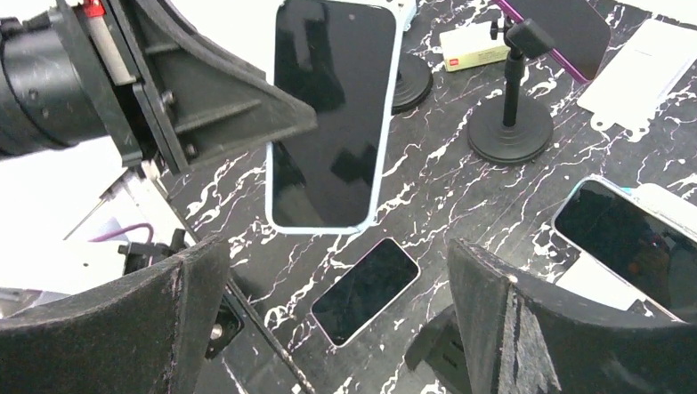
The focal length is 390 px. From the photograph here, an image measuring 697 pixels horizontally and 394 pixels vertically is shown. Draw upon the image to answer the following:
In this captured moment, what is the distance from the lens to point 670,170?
1.466 feet

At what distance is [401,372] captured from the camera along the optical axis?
0.451 m

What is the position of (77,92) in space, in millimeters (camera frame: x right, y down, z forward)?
(-126, -48, 181)

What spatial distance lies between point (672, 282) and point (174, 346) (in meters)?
0.409

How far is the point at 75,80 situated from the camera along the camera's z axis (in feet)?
0.586

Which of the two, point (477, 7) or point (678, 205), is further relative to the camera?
point (477, 7)

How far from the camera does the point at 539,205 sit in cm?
47.9

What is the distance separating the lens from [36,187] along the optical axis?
653mm

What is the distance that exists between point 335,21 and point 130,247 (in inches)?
15.04

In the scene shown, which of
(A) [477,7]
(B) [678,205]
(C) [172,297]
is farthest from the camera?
(A) [477,7]

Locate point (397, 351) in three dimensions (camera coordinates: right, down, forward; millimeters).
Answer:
(59, 187, 462)

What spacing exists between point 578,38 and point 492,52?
244 mm

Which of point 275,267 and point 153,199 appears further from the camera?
point 153,199

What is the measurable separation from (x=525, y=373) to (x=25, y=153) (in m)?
0.240

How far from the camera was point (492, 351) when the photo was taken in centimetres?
10.0

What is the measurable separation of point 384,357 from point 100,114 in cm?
40.1

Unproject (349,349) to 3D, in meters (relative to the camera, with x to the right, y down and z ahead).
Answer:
(0.001, 0.192, 0.481)

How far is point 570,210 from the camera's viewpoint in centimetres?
38.2

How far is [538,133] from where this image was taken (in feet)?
1.646

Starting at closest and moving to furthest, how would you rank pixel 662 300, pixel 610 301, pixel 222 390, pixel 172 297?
pixel 172 297
pixel 662 300
pixel 610 301
pixel 222 390

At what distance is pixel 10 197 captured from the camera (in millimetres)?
633

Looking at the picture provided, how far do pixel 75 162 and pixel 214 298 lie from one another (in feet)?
2.289
